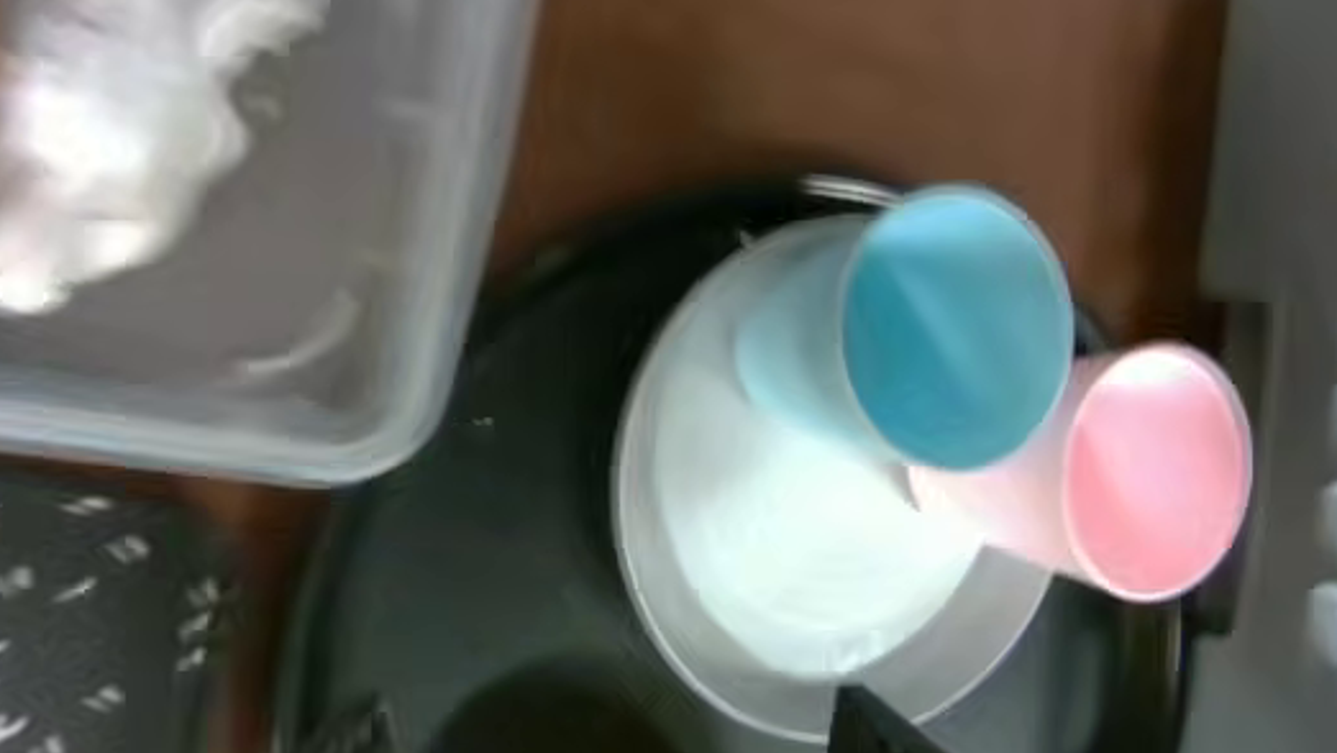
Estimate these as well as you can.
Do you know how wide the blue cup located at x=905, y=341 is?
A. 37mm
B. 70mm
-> B. 70mm
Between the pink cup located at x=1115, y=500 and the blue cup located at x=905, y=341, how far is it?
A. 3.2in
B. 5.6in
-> A. 3.2in
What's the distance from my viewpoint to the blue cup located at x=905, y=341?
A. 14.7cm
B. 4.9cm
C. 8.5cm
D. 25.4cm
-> D. 25.4cm
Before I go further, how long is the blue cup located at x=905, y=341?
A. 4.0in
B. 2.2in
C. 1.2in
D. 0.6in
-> A. 4.0in
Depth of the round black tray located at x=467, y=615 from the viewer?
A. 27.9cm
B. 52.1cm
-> A. 27.9cm
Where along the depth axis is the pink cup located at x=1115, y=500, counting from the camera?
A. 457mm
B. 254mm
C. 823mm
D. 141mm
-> B. 254mm
